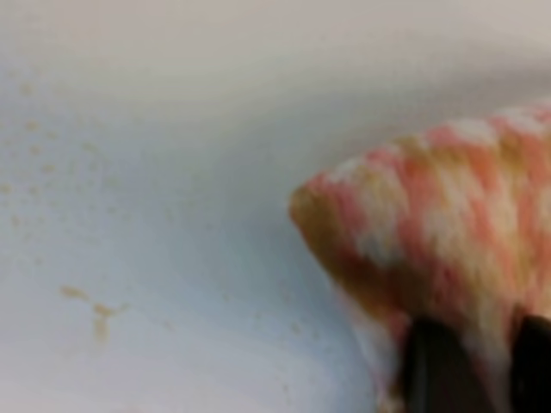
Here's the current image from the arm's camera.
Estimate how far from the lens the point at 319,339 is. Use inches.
5.8 inches
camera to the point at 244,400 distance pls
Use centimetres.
14.4 centimetres
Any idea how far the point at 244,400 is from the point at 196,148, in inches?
2.8 inches
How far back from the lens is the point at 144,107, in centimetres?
14.7 centimetres
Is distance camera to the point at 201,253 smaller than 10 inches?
yes
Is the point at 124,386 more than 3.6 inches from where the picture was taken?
yes
